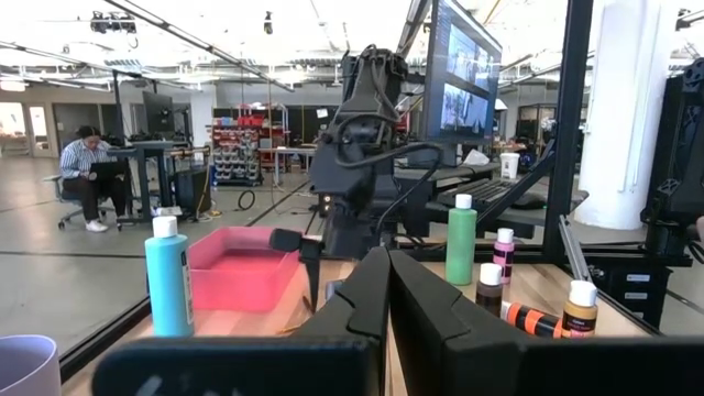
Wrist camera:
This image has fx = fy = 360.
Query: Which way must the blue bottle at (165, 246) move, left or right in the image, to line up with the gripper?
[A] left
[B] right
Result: [B] right
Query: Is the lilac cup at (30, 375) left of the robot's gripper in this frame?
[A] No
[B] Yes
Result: [B] Yes
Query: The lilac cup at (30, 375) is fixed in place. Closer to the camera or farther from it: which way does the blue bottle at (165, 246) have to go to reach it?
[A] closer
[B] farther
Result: [A] closer
